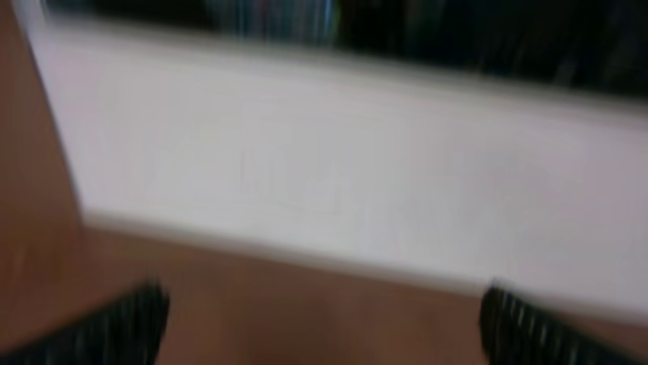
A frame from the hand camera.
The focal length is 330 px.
What's the depth of the spot at pixel column 278, row 46 in this frame (centimetres)? A rough figure will do. Don't use digits.

Forty-nine centimetres.

From where the camera sits, does the spot at pixel column 181, row 91 lie nearer than the spot at pixel column 330, row 283? Write 1 for yes and 0 for no.

1

Please report the distance between the lens and the spot at pixel column 156, row 123. I need it in centimetres. A rough figure will do. Don't use digits.

Fifty-four centimetres.

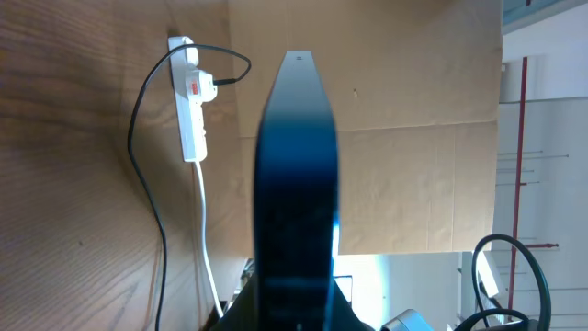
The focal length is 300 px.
What's the depth of the spot at pixel column 241, row 33 in this frame (centimetres)? A rough figure will do. Don't use digits.

Ninety-one centimetres.

From where the camera sits, does the spot at pixel column 84, row 230 lie nearer than the spot at pixel column 204, row 300? Write 1 for yes and 0 for no.

1

Please report the distance between the lens and the spot at pixel column 431, row 126. I need it in centimetres. A rough figure will do. Don't use digits.

Ninety-one centimetres.

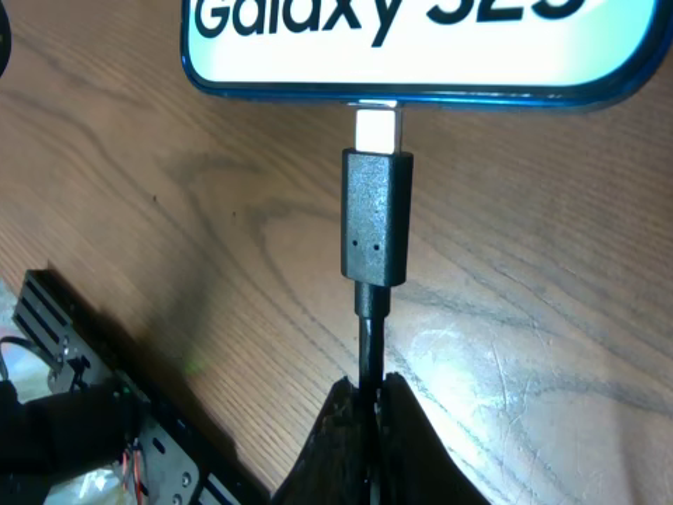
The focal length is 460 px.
What's the depth of the spot at pixel column 377, row 90 in this frame (centimetres)? A rough figure will do. Don't use digits.

Six centimetres.

From where the camera sits, does the spot at pixel column 296, row 319 lie nearer than the spot at pixel column 59, row 171? Write 1 for yes and 0 for no.

1

Please report the distance between the lens and the spot at pixel column 620, row 174. I need it in centimetres. A rough figure will do. Don't use digits.

Twenty-one centimetres.

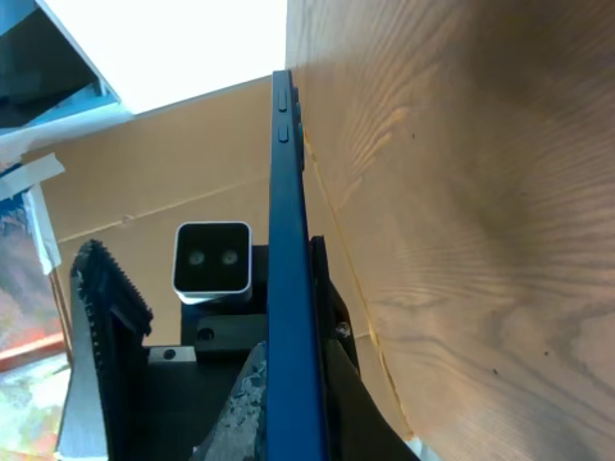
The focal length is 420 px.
What's the depth of the spot at pixel column 113, row 249 in this frame (centimetres)? A rough figure will do. Don't use digits.

Eighty centimetres.

From where the camera sits, does the spot at pixel column 515, row 258 lie nearer than the spot at pixel column 505, row 337? Write 1 for yes and 0 for no.

1

Please report the distance between the lens and the spot at pixel column 119, row 286. I need it in centimetres. A rough figure will do. Don't use digits.

Fifteen centimetres.

